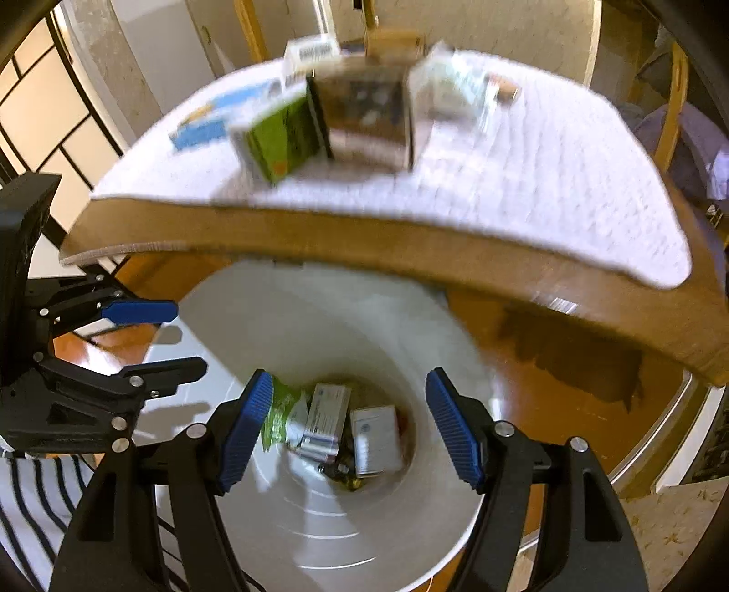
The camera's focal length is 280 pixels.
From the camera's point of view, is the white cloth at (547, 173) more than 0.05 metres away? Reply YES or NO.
YES.
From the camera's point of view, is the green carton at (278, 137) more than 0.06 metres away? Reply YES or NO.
YES.
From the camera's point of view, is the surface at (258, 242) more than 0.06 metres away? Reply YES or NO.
YES.
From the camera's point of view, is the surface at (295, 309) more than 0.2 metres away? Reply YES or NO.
YES.
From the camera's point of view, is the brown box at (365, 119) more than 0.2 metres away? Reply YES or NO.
NO.
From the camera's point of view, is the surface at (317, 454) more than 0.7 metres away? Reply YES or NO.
NO.
